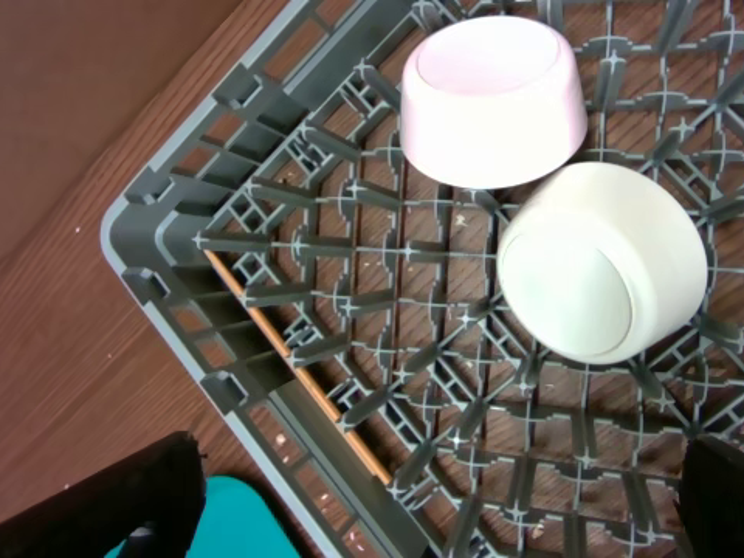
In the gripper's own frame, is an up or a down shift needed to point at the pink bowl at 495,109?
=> Up.
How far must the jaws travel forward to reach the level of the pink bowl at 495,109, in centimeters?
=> Approx. 20.6 cm.
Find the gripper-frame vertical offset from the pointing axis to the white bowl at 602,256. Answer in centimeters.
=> Down 2.3 cm.
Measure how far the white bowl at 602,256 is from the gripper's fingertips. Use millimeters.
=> Approx. 179 mm.
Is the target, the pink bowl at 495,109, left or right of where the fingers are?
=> Right.
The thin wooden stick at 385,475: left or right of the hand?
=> Left.
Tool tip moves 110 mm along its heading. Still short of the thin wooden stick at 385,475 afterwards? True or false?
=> True.
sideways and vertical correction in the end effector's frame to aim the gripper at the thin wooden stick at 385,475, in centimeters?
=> Left 4.4 cm, down 22.7 cm.
